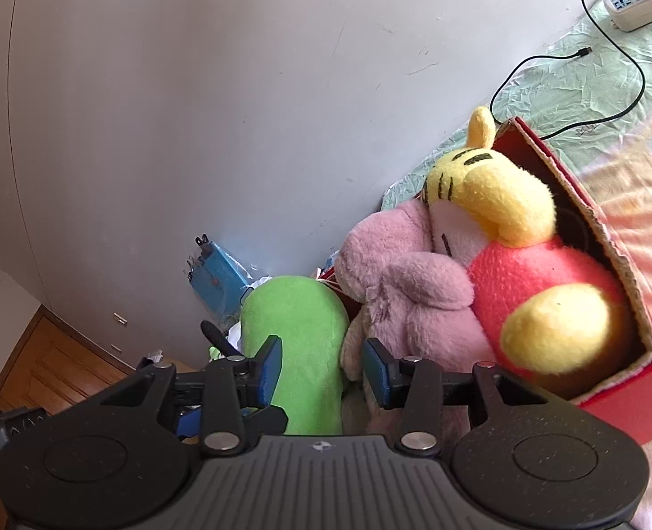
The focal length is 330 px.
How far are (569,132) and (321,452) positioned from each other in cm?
40.9

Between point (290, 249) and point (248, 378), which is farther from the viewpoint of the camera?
point (290, 249)

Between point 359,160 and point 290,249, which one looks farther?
point 290,249

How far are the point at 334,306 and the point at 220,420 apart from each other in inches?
5.93

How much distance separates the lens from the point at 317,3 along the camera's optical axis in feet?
1.447

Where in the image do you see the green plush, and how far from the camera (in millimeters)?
(300, 330), 195 millimeters

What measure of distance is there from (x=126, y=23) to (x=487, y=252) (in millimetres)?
797

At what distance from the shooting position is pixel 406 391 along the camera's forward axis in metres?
0.094

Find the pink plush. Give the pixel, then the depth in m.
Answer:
[412,285], 0.152 m

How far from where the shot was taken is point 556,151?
11.70 inches

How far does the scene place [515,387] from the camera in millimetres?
77

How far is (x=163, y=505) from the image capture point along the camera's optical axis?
1.47 inches

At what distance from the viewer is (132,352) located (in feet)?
6.109

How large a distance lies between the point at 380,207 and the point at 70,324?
2.469 metres

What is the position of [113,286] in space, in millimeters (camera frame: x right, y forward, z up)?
(-950, 1280, -100)

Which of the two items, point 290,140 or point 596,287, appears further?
point 290,140

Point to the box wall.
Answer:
(628, 388)

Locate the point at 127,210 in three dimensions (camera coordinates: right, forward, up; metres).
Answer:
(-0.616, 0.903, 0.168)

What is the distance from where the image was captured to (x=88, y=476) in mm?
38

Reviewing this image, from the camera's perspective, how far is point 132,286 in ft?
4.018
